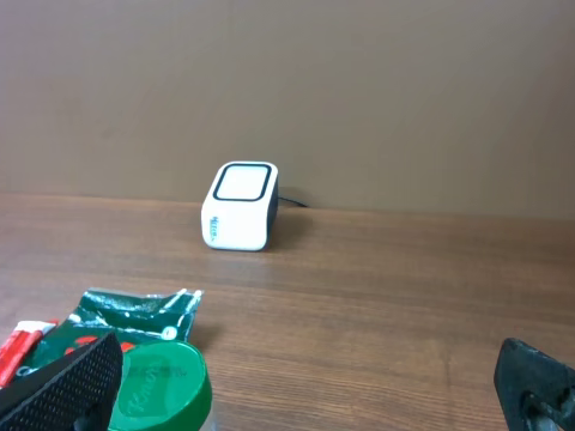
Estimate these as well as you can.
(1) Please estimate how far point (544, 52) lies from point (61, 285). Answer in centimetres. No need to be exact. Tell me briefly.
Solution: The direct distance between point (544, 52) and point (61, 285) works out to 67 cm.
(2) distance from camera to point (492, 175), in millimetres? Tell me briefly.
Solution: Point (492, 175) appears at a camera distance of 565 mm.
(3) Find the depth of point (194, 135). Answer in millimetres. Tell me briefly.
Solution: Measured from the camera, point (194, 135) is 645 mm away.
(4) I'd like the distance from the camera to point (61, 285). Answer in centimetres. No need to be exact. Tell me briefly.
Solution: The camera sees point (61, 285) at a depth of 48 cm.
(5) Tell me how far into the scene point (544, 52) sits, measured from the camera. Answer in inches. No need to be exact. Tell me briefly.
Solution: The range from the camera to point (544, 52) is 19 in.
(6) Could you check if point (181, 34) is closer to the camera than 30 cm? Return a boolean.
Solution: false
